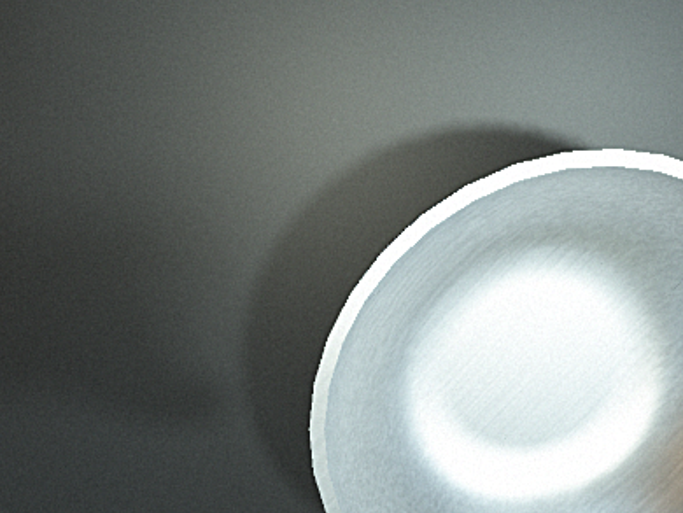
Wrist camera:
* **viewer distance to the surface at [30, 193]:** 157 mm
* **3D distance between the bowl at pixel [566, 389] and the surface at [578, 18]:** 89 mm
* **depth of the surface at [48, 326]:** 164 mm
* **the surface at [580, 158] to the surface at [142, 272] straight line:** 98 mm
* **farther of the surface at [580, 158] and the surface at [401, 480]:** The surface at [401, 480]
